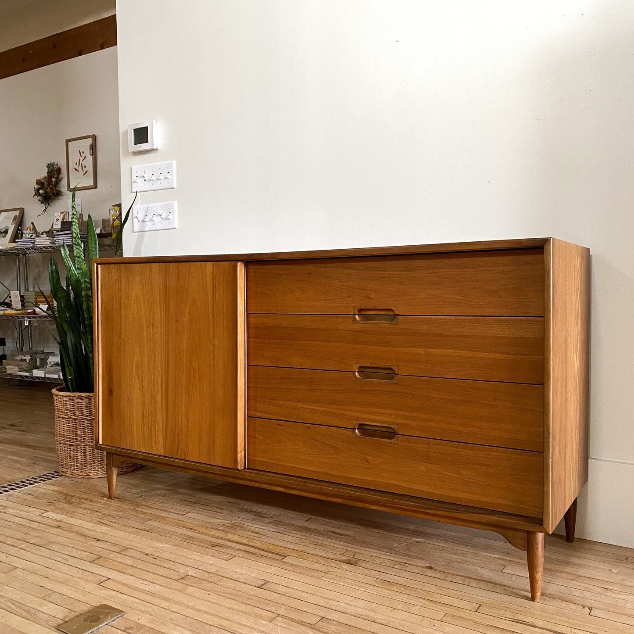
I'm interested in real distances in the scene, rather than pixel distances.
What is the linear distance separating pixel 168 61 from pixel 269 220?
83cm

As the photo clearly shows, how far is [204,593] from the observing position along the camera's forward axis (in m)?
1.38

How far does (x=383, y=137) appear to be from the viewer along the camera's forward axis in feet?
6.44

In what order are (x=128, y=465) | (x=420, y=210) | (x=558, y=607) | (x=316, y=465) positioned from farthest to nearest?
1. (x=128, y=465)
2. (x=420, y=210)
3. (x=316, y=465)
4. (x=558, y=607)

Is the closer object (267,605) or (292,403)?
(267,605)

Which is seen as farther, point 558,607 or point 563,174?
point 563,174

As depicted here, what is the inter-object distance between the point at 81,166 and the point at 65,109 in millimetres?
468

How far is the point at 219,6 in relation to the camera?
2.29 meters

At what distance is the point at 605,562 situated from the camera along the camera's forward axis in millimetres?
1543

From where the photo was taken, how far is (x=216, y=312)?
5.71 ft

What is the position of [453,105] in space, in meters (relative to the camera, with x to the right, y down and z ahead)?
(0.42, -0.64, 1.84)

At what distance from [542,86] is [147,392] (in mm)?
1480

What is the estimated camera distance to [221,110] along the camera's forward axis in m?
2.30

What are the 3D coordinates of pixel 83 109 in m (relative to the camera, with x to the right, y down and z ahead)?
(-1.62, -1.44, 4.19)

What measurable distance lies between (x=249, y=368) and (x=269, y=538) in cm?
48

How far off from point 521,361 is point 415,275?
310 millimetres

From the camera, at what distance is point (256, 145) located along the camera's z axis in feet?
7.30

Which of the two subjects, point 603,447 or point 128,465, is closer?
point 603,447

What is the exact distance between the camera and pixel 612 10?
1.62 m

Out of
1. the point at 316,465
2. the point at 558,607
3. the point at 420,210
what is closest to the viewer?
the point at 558,607

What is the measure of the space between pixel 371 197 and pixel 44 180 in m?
3.29

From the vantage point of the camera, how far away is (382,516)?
6.16 feet

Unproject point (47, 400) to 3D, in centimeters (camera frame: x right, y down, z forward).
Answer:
(-175, 54, 392)
